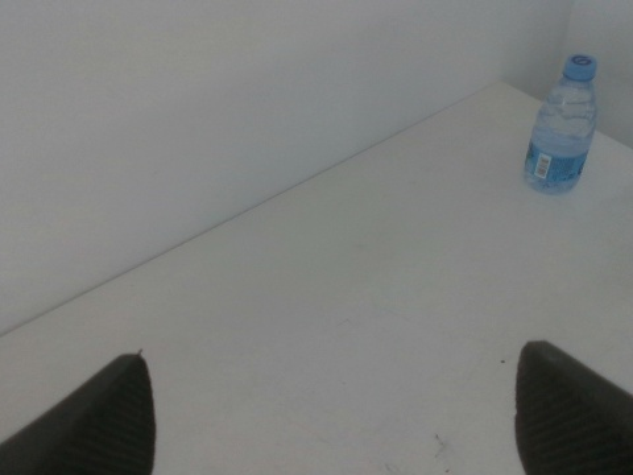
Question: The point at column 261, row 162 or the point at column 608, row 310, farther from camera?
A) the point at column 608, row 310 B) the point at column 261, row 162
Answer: B

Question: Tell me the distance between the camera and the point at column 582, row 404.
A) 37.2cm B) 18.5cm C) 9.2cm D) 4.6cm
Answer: C

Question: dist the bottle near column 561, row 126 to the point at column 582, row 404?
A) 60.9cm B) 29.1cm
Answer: A

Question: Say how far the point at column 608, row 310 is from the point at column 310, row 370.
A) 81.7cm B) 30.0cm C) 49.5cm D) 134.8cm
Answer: B

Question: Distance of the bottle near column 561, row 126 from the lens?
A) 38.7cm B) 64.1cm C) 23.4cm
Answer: B

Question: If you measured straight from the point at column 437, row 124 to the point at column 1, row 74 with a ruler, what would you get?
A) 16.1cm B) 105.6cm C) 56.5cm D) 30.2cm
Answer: C

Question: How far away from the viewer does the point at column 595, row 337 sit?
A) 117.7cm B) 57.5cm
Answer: B

